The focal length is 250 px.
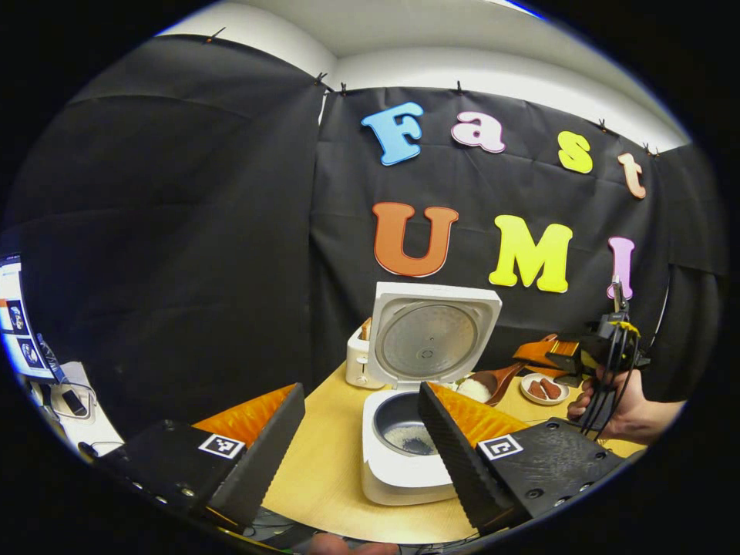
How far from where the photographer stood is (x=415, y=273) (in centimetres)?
89.0

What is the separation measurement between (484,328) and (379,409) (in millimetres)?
249

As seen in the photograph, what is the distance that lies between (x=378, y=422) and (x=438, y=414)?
33.1cm

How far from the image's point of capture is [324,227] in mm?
924

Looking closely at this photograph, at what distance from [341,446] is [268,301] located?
1.922 ft

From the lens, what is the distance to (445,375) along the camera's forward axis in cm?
44.4

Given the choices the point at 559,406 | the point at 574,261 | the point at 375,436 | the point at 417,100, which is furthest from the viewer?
the point at 417,100

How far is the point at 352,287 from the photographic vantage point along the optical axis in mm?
939

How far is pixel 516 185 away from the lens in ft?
2.469

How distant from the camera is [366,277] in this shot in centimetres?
92.8

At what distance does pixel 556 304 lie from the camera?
738 mm

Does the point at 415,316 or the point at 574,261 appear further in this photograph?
the point at 574,261

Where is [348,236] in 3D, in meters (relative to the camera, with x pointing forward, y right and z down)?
(0.923, -0.084, -0.179)

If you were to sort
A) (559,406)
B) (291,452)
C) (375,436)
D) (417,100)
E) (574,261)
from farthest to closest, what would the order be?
(417,100) → (574,261) → (559,406) → (291,452) → (375,436)

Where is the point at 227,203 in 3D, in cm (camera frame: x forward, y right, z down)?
(61.9, -43.0, -25.3)

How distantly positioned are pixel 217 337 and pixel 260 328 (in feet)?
0.538

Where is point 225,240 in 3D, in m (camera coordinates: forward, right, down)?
(0.639, -0.433, -0.129)

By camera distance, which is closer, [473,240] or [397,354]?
[397,354]

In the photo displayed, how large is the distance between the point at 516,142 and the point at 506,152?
3.19 inches

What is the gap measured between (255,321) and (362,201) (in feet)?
2.083

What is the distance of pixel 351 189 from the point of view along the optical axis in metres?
0.907

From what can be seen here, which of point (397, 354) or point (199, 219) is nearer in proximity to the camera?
point (397, 354)

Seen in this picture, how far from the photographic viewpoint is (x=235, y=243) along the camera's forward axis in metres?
0.668
